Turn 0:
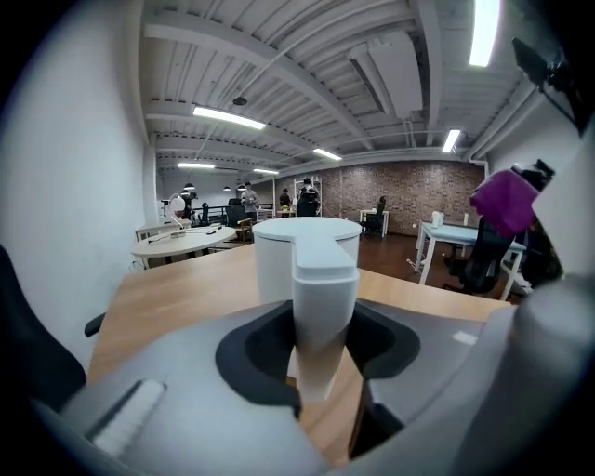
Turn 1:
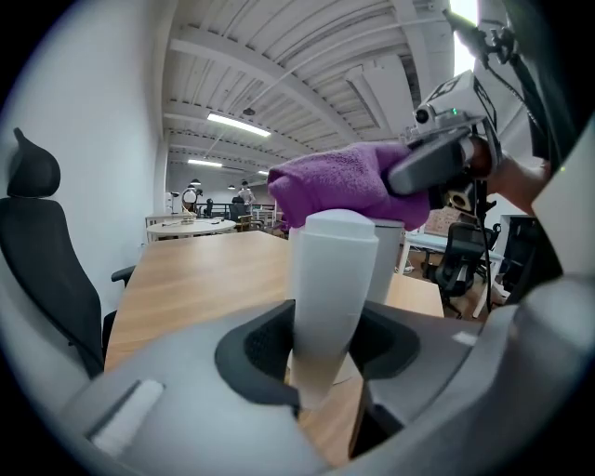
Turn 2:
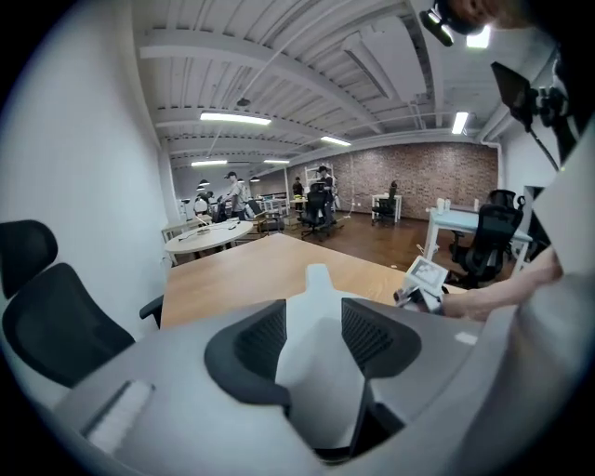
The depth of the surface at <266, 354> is 7.5 cm.
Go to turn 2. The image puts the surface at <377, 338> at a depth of 6.0 cm.
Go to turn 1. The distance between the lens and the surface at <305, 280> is 8.0 cm.
